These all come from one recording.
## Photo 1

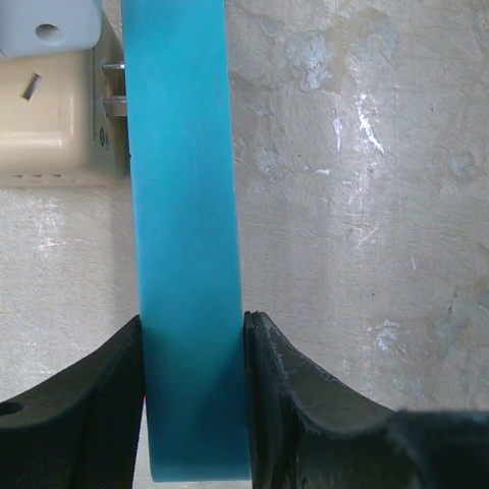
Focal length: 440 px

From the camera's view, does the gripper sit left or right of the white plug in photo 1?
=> Right
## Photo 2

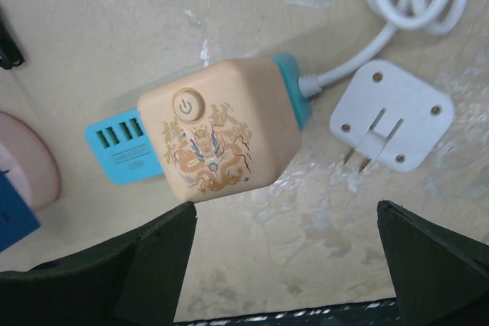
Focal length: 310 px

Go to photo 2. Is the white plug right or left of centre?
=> Right
